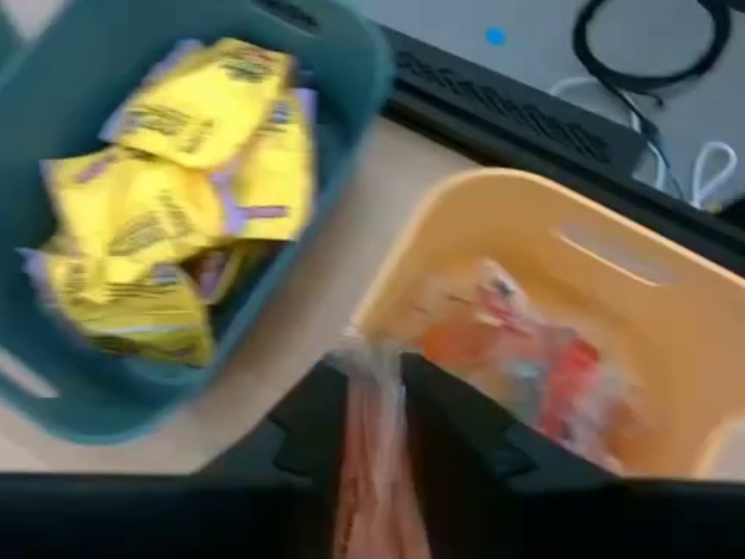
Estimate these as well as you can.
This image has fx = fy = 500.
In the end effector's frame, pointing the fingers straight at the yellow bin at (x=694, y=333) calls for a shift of 13 cm right and 3 cm down.
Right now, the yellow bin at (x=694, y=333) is 16 cm from the gripper tips.
